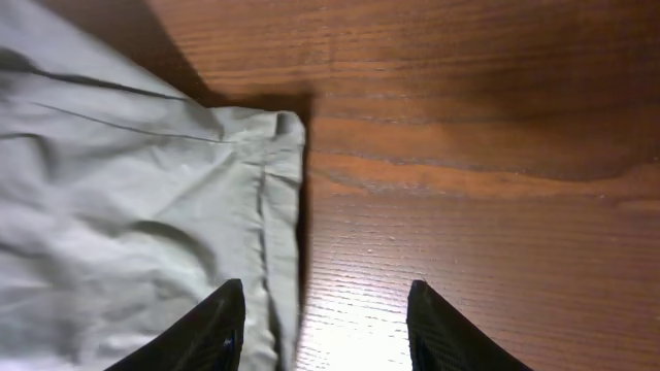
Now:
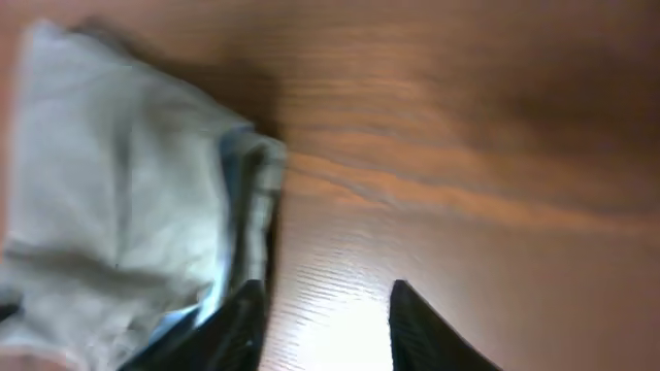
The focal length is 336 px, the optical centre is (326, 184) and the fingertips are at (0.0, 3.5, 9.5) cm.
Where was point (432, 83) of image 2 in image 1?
[402, 64]
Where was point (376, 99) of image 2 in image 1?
[346, 84]
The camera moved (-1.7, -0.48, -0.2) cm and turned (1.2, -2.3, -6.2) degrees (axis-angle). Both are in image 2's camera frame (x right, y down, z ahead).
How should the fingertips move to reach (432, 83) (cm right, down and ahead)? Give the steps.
In image 1: (402, 64)
Lens distortion: small
With the camera's turn undone = (402, 64) rotated by (-1.2, 2.3, 6.2) degrees = (428, 80)
Shift in x = 428 − 432 = -4 px, too small to triangulate
Estimated depth ≈ 22.1 cm
Right of the camera = (x − centre x) × depth / focal length = (432 − 326) × 22.1 / 336 = 7.0 cm
Down from the camera = (y − centre y) × depth / focal length = (83 − 184) × 22.1 / 336 = -6.6 cm
Offset = (right, down, depth) − fingertips = (7.0, -6.6, 22.1) − (0.0, 3.5, 9.5) = (7.0, -10.1, 12.6) cm
Is that point where the fingertips would close? no
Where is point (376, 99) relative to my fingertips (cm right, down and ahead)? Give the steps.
In image 1: (346, 84)
Lens distortion: small
With the camera's turn undone = (346, 84) rotated by (-1.2, 2.3, 6.2) degrees = (370, 95)
Shift in x = 370 − 376 = -6 px, too small to triangulate
Estimated depth ≈ 23.4 cm
Right of the camera = (x − centre x) × depth / focal length = (376 − 326) × 23.4 / 336 = 3.5 cm
Down from the camera = (y − centre y) × depth / focal length = (99 − 184) × 23.4 / 336 = -5.9 cm
Offset = (right, down, depth) − fingertips = (3.5, -5.9, 23.4) − (0.0, 3.5, 9.5) = (3.5, -9.4, 13.9) cm
Is that point where the fingertips would close? no
